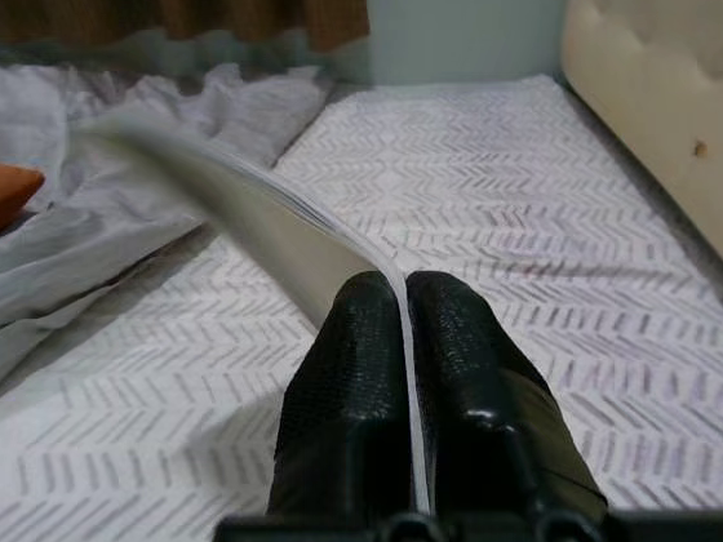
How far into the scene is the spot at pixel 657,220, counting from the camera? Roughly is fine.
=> 58 cm.
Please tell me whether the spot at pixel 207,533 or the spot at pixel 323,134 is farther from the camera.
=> The spot at pixel 323,134.
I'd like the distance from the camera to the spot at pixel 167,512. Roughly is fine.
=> 35 cm.
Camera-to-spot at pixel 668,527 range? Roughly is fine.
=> 5 cm.
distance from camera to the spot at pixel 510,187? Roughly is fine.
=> 65 cm.
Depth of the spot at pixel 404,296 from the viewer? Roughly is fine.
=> 9 cm.
